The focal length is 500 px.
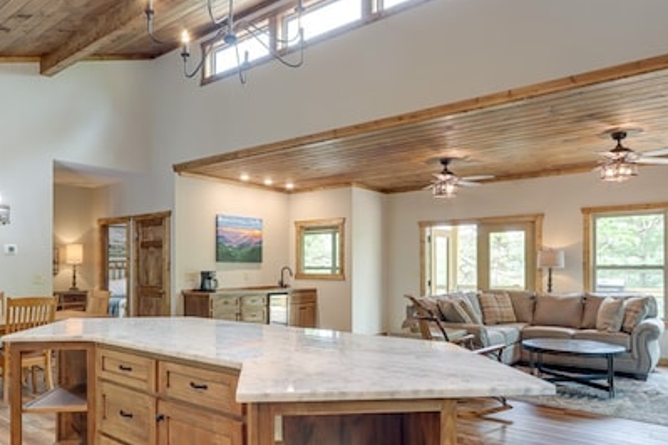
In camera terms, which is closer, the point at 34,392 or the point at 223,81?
the point at 34,392

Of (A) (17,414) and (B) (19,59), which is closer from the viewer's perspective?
(A) (17,414)

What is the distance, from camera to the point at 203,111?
6646 millimetres

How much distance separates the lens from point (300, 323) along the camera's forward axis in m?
8.17

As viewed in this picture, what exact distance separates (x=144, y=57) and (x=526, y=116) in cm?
544

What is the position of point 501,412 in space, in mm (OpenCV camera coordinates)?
(1415, 1624, 4203)

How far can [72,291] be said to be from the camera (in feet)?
25.3

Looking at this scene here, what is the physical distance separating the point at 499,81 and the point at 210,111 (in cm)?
382

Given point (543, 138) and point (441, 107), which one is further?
point (543, 138)

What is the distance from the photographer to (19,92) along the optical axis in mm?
5863

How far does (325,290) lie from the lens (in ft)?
27.2

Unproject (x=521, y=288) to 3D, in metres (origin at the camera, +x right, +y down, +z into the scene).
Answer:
(2.86, 1.04, 7.72)

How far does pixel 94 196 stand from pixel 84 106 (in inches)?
88.0

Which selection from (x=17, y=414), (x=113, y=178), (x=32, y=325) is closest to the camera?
(x=17, y=414)

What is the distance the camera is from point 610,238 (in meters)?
7.07

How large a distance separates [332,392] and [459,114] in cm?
356

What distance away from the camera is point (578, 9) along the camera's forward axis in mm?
3897

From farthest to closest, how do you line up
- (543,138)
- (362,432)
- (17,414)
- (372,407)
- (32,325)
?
(543,138), (32,325), (17,414), (362,432), (372,407)

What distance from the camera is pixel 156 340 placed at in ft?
7.56

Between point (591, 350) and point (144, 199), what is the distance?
239 inches

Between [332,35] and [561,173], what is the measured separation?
4038 millimetres

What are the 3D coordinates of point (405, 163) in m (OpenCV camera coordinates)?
(0.93, -0.76, 6.67)

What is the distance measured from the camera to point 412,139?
17.8 feet
